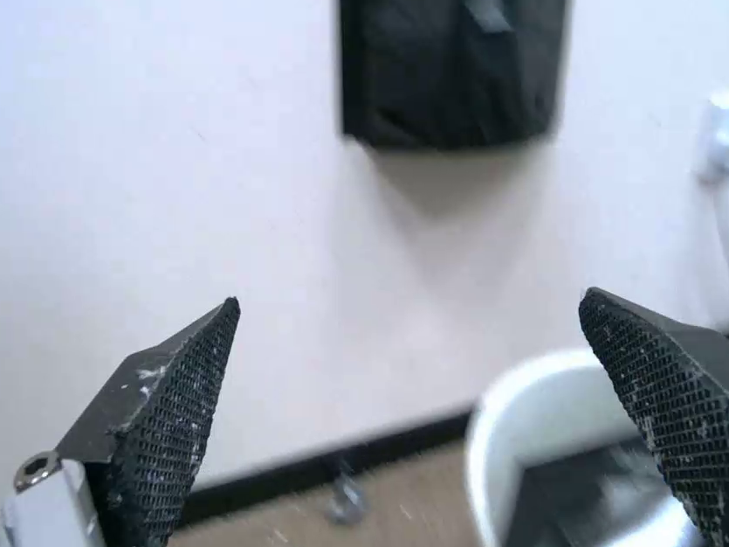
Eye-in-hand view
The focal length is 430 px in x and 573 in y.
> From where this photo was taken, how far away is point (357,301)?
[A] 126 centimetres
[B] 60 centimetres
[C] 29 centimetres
[B]
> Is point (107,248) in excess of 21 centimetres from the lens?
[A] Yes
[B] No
[A]
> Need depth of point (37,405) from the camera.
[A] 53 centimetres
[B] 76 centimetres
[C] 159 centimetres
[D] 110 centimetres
[A]
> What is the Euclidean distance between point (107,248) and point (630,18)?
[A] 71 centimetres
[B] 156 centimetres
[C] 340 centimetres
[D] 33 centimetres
[A]
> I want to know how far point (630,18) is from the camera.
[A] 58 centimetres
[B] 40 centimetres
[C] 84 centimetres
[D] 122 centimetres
[A]
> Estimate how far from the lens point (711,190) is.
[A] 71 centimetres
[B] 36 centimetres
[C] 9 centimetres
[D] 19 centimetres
[A]
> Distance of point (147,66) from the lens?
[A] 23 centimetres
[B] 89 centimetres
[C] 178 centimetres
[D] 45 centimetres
[D]
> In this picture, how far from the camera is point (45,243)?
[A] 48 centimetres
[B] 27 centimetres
[A]
